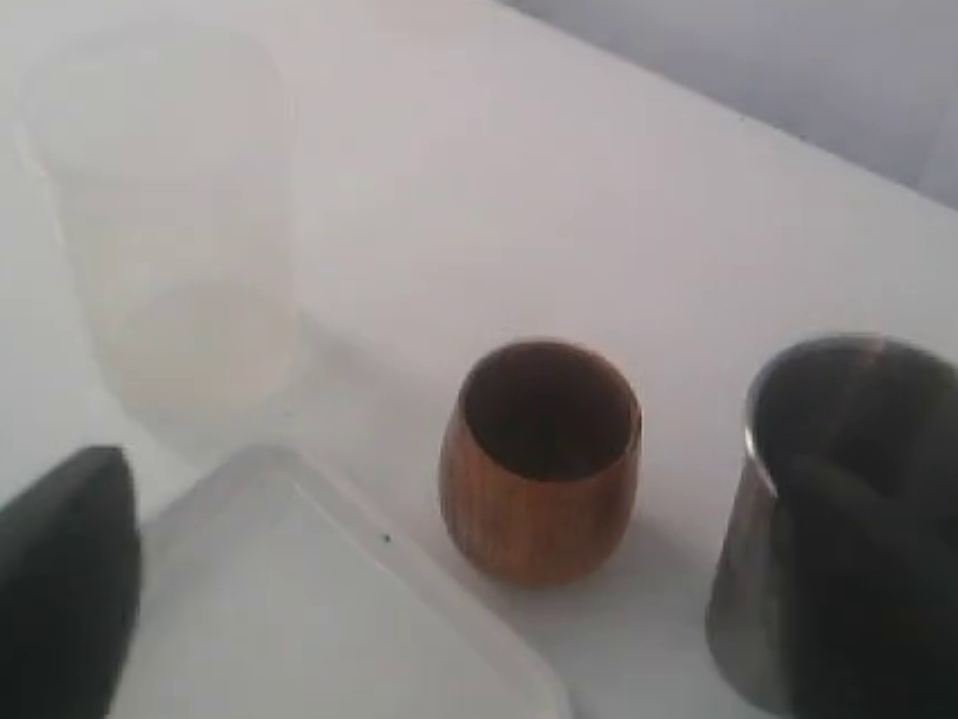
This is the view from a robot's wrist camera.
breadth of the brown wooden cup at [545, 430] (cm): 6.9
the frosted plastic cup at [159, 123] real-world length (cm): 16.2
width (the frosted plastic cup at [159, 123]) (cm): 8.6
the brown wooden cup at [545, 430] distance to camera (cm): 44.7
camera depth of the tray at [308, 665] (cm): 41.4
